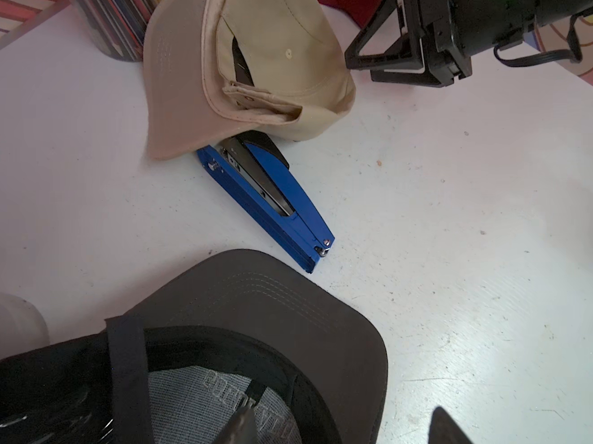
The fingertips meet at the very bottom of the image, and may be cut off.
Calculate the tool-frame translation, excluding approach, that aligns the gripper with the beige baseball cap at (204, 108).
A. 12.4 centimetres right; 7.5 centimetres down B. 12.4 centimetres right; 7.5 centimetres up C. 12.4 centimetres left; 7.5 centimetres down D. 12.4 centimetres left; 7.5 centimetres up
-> D.
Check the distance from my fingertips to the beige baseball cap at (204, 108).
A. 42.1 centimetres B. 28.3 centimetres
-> B.
